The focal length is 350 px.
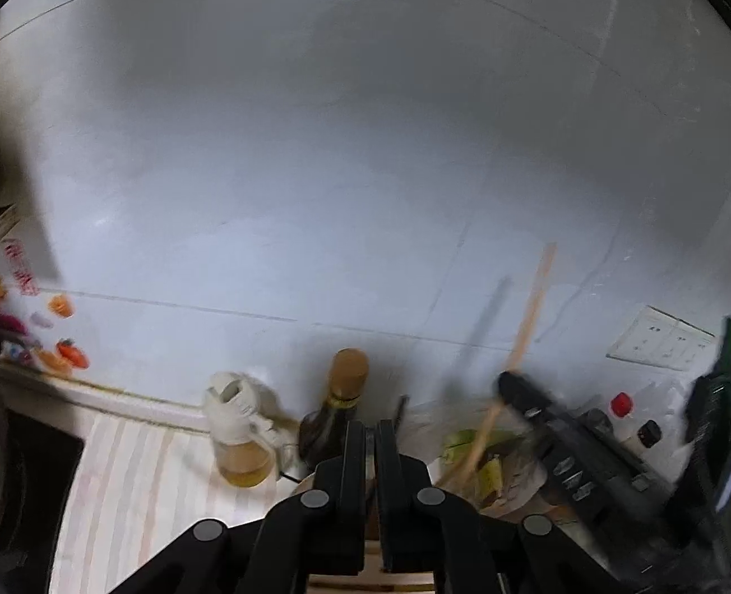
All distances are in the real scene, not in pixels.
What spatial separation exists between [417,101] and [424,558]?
0.232m

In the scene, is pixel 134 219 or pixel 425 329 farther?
pixel 425 329

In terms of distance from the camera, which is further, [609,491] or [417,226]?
[417,226]

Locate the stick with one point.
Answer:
(519, 351)

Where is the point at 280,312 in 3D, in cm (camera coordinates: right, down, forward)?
(-7.8, 1.4, 31.1)

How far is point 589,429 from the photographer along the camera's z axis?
17.4cm

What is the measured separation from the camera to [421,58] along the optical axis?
0.177 meters

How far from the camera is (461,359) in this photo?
1.197ft

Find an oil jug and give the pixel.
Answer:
[243, 436]

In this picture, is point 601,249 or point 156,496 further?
point 156,496

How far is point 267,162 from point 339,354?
0.167 meters

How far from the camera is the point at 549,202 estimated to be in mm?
244

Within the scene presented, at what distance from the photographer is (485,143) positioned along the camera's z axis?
21.6 cm

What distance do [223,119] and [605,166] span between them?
0.287 m

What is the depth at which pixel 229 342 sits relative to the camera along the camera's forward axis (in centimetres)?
33.4

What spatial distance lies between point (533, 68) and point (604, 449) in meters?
0.248

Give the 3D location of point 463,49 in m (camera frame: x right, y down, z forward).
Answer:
(0.061, -0.159, 0.172)

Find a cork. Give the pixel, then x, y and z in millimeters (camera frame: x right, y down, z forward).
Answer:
(348,372), at (-14, 62, 283)

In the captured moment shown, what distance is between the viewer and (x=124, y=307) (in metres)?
0.293

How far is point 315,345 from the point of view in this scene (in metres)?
0.340
